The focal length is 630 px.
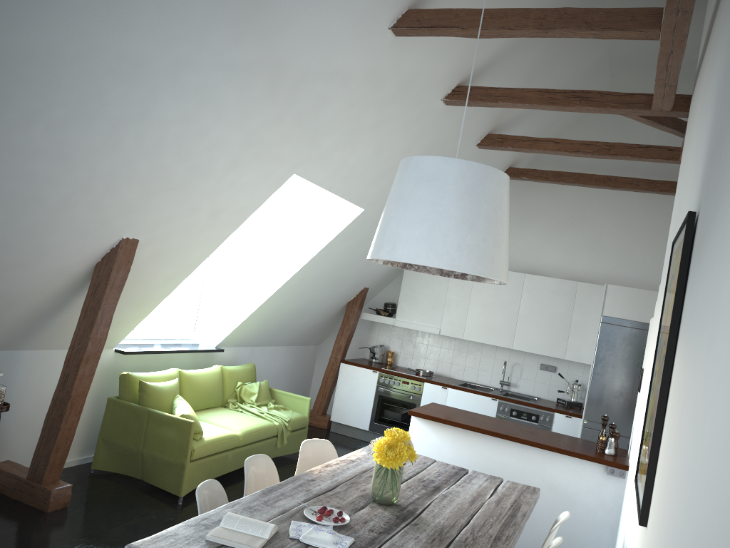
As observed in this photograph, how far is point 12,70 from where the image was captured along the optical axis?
8.95 ft

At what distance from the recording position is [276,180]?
15.6 feet

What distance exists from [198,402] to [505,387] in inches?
153

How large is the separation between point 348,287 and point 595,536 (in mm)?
4018

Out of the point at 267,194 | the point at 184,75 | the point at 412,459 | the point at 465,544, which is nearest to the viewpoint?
the point at 465,544

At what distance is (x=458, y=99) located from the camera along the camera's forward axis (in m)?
5.23

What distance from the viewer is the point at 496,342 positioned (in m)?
7.53

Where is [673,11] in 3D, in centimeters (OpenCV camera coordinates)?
(159, -135, 325)

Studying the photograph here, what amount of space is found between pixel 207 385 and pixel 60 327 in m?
1.67

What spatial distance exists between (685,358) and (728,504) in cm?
109

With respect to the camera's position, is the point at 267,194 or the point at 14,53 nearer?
the point at 14,53

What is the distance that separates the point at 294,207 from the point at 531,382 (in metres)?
3.67

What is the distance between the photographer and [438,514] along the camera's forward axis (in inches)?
122

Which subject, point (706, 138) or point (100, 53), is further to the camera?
point (100, 53)

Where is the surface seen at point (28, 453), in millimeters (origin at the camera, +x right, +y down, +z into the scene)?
(-2492, 1329, 4688)

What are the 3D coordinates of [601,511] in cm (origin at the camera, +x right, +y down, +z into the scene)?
(172, 173, 459)

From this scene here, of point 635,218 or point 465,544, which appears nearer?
point 465,544

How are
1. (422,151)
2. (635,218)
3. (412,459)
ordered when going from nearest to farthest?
(412,459), (422,151), (635,218)

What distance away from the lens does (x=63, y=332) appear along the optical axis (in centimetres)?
463

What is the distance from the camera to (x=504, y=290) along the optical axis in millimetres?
7554

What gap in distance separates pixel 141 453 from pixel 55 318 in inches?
49.1

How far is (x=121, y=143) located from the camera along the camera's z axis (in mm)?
3464

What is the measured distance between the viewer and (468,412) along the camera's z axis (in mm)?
5577
